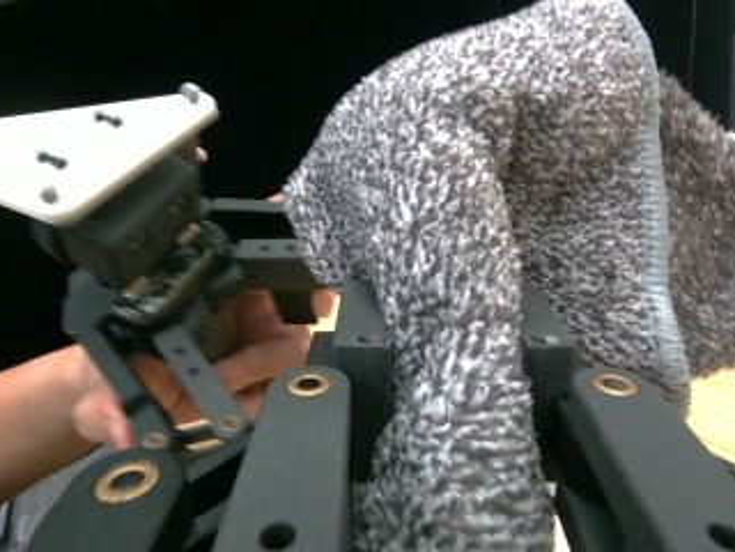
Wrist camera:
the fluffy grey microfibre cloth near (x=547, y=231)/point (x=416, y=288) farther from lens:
The fluffy grey microfibre cloth near (x=547, y=231)
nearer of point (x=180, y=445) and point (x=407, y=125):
Point (x=407, y=125)
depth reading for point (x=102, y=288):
189 millimetres
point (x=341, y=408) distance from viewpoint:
66 millimetres
